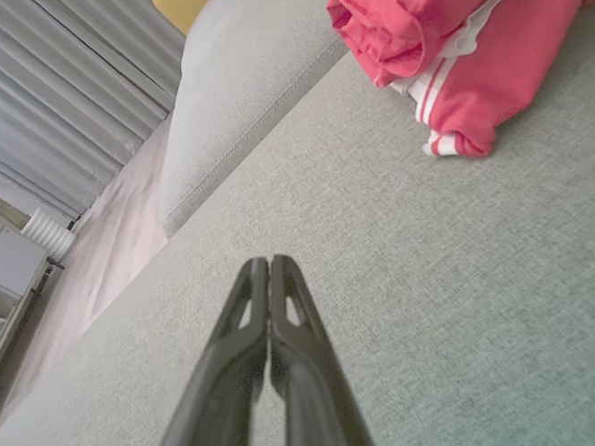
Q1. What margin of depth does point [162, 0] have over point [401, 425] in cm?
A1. 256.3

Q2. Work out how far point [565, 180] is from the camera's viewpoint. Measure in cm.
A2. 17.1

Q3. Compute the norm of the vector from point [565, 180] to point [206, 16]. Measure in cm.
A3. 214.9

